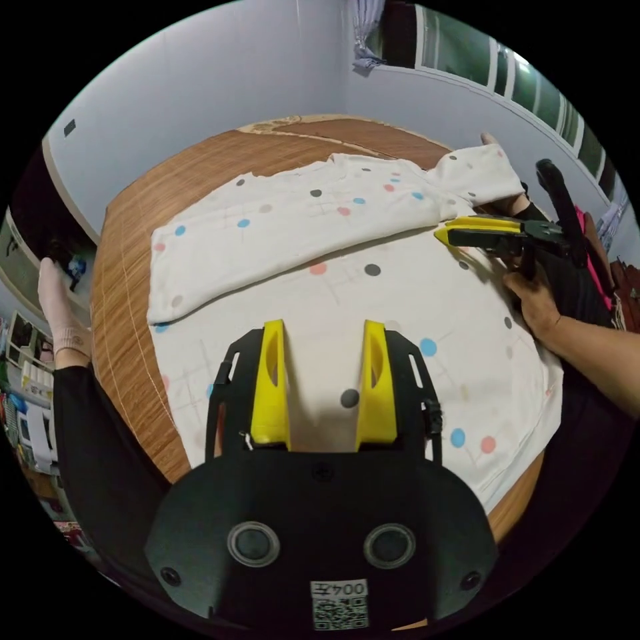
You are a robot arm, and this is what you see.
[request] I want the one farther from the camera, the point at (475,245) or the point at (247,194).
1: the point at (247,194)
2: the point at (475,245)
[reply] 1
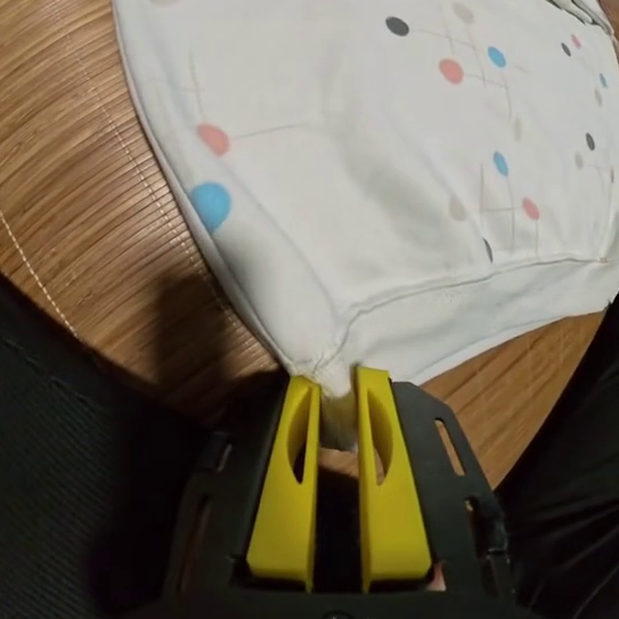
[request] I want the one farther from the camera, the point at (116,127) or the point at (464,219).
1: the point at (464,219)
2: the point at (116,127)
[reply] 1
